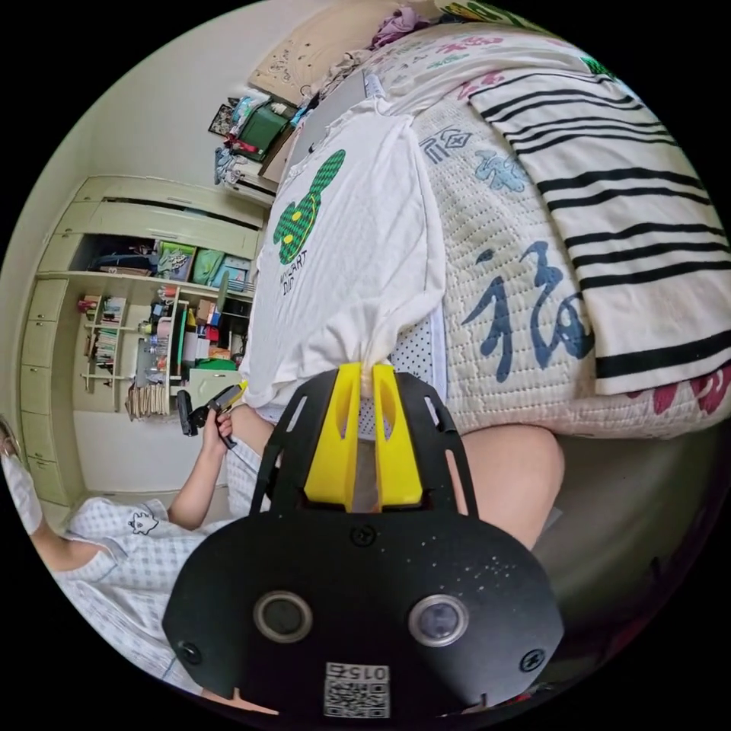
Query: Could you check if point 211,262 is closer to the camera than 100 cm?
Result: No.
Query: Could you check if point 512,398 is closer to the camera than 30 cm?
Result: Yes.
Query: Could you check if point 378,224 is closer to the camera than 50 cm?
Result: Yes.
